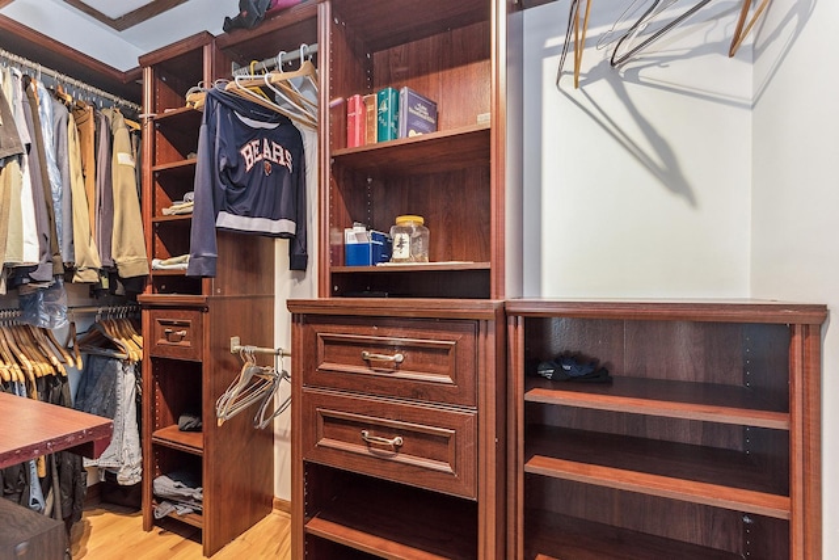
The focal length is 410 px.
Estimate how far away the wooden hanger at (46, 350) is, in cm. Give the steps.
Edge pixels: (34, 326), (62, 375)
Real span ≈ 24.5 cm
Span in the image = sqrt((62 - 34)^2 + (375 - 326)^2) = 56 px
Depth = focal length * real span / span in the image = 410 * 24.5 / 56 = 179.4 cm
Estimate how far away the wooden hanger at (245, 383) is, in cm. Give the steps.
Edge pixels: (252, 351), (221, 426)
Real span ≈ 34.9 cm
Span in the image = sqrt((252 - 221)^2 + (426 - 351)^2) = 81 px
Depth = focal length * real span / span in the image = 410 * 34.9 / 81 = 176.7 cm
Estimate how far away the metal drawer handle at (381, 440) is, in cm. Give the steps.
Edge pixels: (361, 437), (403, 444)
Real span ≈ 11.6 cm
Span in the image = sqrt((403 - 361)^2 + (444 - 437)^2) = 43 px
Depth = focal length * real span / span in the image = 410 * 11.6 / 43 = 110.6 cm
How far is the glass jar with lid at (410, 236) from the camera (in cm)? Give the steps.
Edge pixels: (409, 214), (409, 262)
Real span ≈ 16.3 cm
Span in the image = 262 - 214 = 48 px
Depth = focal length * real span / span in the image = 410 * 16.3 / 48 = 139.2 cm
